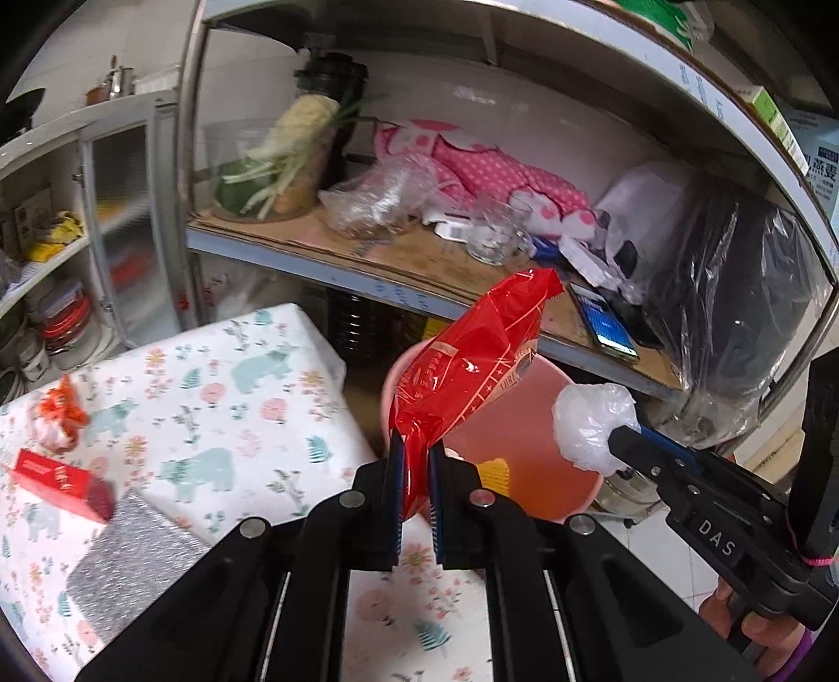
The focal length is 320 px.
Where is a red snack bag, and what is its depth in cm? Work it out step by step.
Location: (476, 358)
Edges: (422, 350), (488, 401)
Size in pixels = √((488 - 422)² + (401 - 350)²) = 83 px
Real size ≈ 3.4 cm
Distance from the camera = focal length × real size / size in pixels = 320 × 3.4 / 83 = 13.1 cm
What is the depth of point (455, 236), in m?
0.463
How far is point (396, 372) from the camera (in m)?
0.287
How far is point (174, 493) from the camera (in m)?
0.168
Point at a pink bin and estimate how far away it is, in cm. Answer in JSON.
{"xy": [514, 427], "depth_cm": 39.9}
